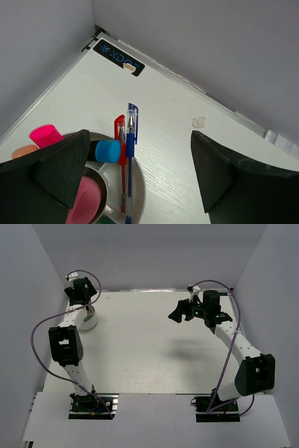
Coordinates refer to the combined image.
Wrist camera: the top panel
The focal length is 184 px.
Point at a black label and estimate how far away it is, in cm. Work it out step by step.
Pixel: (118, 57)
Edges: (96, 43), (141, 71)
Apparent size = √((141 - 96)² + (71 - 43)²) = 53 px
Real size ≈ 11.1 cm
Distance = focal length × real size / apparent size = 184 × 11.1 / 53 = 38.5 cm
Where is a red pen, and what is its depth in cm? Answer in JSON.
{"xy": [120, 135], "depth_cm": 21.3}
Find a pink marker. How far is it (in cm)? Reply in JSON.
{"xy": [45, 135], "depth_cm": 19.0}
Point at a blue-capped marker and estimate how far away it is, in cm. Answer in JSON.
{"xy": [108, 150], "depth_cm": 19.9}
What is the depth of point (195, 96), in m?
0.387
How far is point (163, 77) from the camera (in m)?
0.389
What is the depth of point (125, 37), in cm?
40.2
